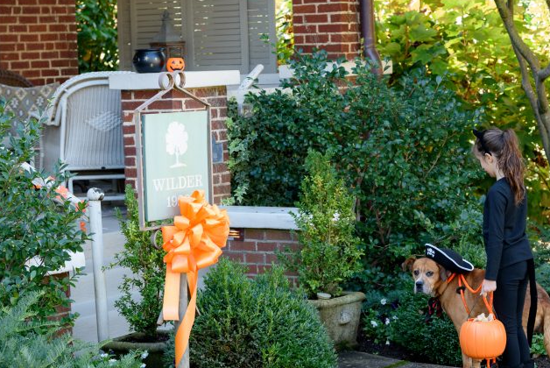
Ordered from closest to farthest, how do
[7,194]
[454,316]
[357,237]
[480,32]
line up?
[7,194] < [454,316] < [357,237] < [480,32]

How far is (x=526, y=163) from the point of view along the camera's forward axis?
11.0m

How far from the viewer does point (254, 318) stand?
226 inches

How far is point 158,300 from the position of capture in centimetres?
666

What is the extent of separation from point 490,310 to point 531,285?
1.28 feet

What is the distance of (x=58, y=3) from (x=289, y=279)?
18.3 ft

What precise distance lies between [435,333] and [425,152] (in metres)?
1.96

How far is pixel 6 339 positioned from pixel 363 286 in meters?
3.92

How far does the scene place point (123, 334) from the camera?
7.17 m

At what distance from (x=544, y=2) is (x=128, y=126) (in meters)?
7.33

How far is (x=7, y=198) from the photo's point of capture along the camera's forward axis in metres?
5.19

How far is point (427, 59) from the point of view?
33.6 feet

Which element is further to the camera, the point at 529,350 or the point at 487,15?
the point at 487,15

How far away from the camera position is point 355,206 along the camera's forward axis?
830cm

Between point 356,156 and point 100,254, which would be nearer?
point 100,254

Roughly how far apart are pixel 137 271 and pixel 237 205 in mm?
1863

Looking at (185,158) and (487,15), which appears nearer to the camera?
(185,158)

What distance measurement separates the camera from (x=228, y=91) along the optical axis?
9.28 meters

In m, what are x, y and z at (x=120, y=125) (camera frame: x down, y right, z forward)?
(-0.51, -1.35, 10.00)

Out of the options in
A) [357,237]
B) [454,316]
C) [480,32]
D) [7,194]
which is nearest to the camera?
[7,194]

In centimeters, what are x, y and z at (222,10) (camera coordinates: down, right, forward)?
(-183, -55, 1209)

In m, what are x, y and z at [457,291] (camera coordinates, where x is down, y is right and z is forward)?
(0.61, 1.04, 6.46)

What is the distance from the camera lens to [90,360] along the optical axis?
501cm
